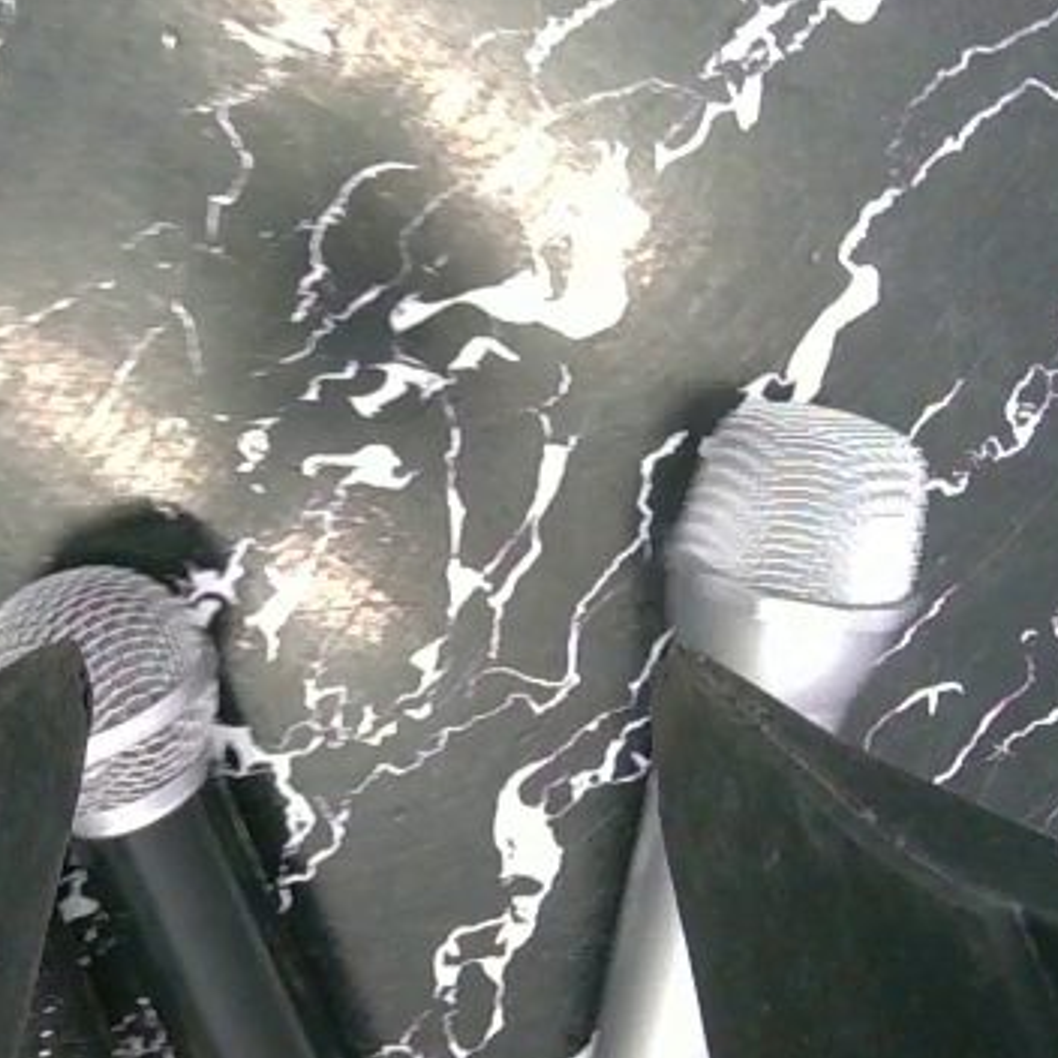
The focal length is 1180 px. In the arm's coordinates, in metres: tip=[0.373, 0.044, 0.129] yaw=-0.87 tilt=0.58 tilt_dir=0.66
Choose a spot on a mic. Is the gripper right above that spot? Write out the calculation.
Mic: at (801, 533)
Where the gripper would land: (359, 457)
Gap right in the image ≈ 0.083 m
Gap up in the image ≈ -0.005 m
Image right, in the arm's axes = (cos(yaw), sin(yaw)) = (cos(-0.87), sin(-0.87)) = (0.645, -0.764)
Image up, in the arm's axes = (-sin(yaw), cos(yaw)) = (0.764, 0.645)
Move = gap right × image right + gap up × image up = 0.083 × (0.645, -0.764) + (-0.005) × (0.764, 0.645) = (0.050, -0.067) m
New position = tip + move = (0.373, 0.044) + (0.050, -0.067) = (0.423, -0.023) m
Length of the move = √(0.050² + (-0.067)²) = 0.084 m
Lined up (within 0.02 m)? 0.084 ≥ 0.02, so no
